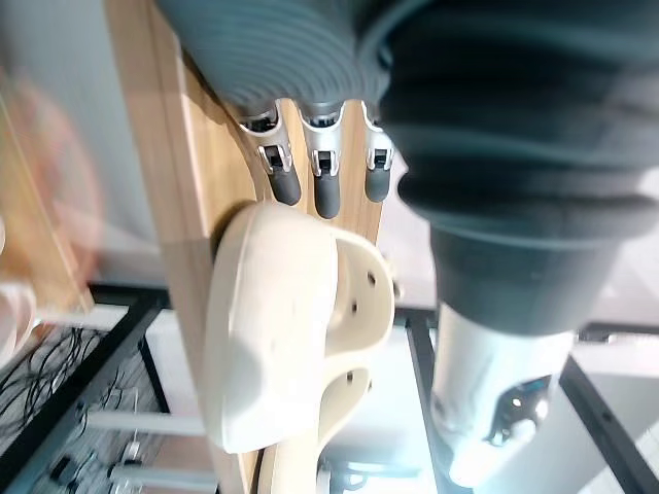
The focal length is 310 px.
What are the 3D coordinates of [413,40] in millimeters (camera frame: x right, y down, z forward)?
(10, -30, 43)

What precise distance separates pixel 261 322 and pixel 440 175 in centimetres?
5.3

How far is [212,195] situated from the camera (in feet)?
0.264

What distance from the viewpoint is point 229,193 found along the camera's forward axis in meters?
0.089

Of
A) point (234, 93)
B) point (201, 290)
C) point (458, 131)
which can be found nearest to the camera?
point (458, 131)

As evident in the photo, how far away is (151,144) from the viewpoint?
0.222ft

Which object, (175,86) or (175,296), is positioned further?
(175,296)

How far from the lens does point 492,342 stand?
0.067m

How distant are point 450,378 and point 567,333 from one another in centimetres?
2.8

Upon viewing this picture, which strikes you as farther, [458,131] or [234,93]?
[234,93]

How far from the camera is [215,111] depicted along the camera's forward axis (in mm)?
76

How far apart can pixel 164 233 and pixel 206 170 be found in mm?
20

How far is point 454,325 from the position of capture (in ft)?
0.244

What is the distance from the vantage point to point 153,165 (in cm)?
7.0

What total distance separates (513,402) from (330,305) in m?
0.055

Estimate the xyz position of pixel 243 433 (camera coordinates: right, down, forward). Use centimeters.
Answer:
(-2.3, 4.3, 7.4)

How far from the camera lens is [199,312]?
8.9cm

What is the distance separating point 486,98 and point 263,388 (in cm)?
7.3

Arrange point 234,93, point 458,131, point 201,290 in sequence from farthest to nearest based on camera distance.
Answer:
1. point 201,290
2. point 234,93
3. point 458,131

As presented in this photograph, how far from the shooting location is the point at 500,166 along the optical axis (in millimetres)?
47

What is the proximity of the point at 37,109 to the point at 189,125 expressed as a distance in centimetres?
30.0

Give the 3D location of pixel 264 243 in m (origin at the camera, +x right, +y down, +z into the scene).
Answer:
(-0.019, -0.003, 0.081)

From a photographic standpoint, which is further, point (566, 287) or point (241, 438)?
point (241, 438)
